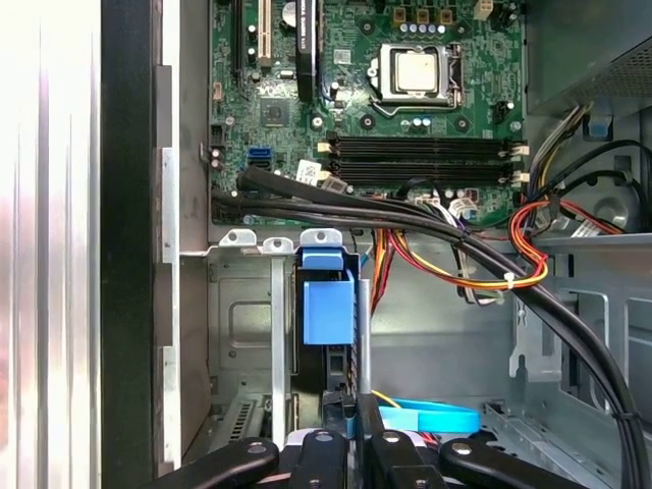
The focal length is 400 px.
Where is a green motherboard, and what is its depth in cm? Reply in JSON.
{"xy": [259, 111], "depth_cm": 30.7}
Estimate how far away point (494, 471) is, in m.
0.095
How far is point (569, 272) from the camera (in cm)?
26.8
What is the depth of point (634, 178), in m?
0.329
